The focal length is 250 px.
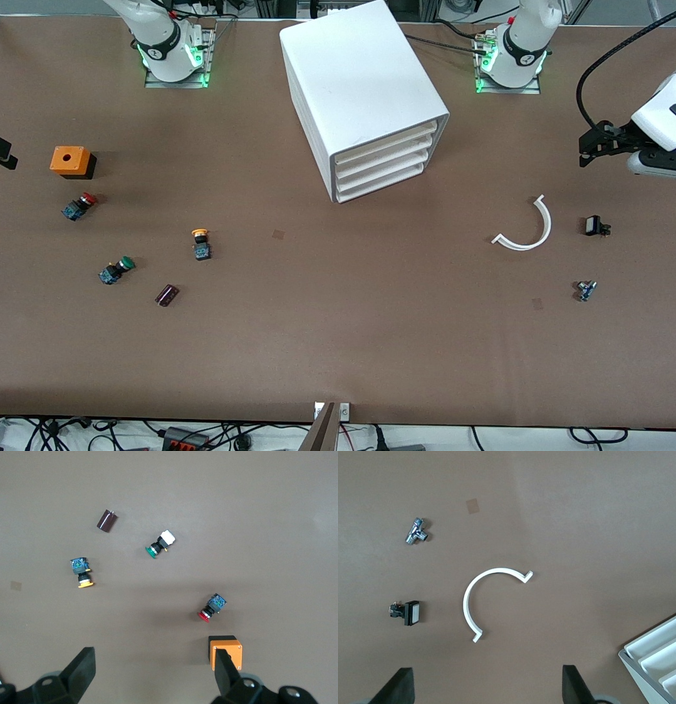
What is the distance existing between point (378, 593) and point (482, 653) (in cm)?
27.2

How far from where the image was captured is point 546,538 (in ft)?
1.785

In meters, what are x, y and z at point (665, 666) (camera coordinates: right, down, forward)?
(0.305, 0.173, 0.485)

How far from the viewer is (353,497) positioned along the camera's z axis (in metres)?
0.539

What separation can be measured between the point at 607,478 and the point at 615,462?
3.6 centimetres

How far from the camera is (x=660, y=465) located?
1.725 feet

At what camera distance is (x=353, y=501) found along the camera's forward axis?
0.540m

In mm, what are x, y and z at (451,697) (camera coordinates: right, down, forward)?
(-129, 279, 582)

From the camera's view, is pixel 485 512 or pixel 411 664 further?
pixel 411 664

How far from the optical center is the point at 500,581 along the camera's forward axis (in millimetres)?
555

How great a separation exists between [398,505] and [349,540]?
0.134 m

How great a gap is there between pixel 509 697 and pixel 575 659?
174 millimetres

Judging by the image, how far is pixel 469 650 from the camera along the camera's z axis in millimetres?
571

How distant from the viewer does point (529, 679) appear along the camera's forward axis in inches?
22.68

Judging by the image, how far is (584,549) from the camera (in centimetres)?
54.5

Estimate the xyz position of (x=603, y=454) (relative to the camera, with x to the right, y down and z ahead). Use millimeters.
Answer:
(203, -259, 525)

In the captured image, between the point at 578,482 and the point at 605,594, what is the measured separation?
250mm

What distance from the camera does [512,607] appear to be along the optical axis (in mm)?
560

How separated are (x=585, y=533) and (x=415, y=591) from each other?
0.393 meters
